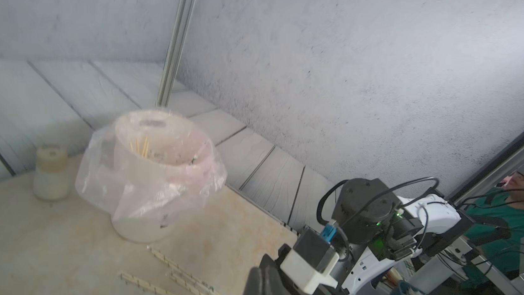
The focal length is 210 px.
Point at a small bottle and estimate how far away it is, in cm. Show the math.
Pixel: (51, 177)
Edge pixels: (51, 200), (56, 145)
Size in pixels = √((56 - 51)² + (200 - 145)²) = 55 px
True size ≈ 12.0 cm
Distance from the camera = focal length · true size / size in pixels = 210 · 12.0 / 55 = 45.8 cm
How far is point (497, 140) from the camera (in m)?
0.561
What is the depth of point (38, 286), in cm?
36.4
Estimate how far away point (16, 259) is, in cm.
37.5
